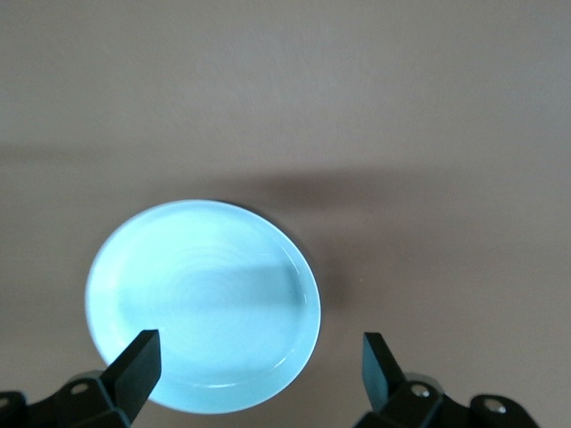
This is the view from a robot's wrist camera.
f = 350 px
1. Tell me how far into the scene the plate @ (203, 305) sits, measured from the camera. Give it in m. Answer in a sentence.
From where the picture was taken, the plate @ (203, 305) is about 0.292 metres away.
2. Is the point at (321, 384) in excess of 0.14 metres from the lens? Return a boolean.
true
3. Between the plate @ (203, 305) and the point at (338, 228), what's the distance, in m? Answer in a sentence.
In the real scene, the plate @ (203, 305) and the point at (338, 228) are separated by 0.130 metres, point to point.
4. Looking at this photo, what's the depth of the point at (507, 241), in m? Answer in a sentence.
Along the camera's viewing axis, the point at (507, 241) is 0.280 metres out.
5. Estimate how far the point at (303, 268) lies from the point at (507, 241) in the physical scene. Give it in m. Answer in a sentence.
As the crow flies, the point at (507, 241) to the point at (303, 268) is 0.168 metres.
